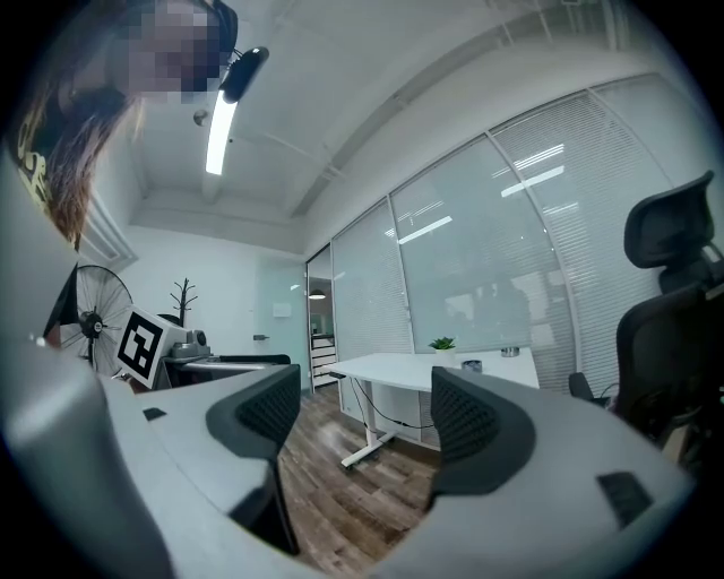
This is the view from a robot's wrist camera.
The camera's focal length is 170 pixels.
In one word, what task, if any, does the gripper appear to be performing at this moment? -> None
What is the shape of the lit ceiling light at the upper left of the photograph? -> Long and rectangular
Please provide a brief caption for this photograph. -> Wide-angle gripper view of an office
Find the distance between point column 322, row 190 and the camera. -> Roughly 2.77 meters
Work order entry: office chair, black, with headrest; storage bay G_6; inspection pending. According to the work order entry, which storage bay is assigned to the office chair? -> G_6
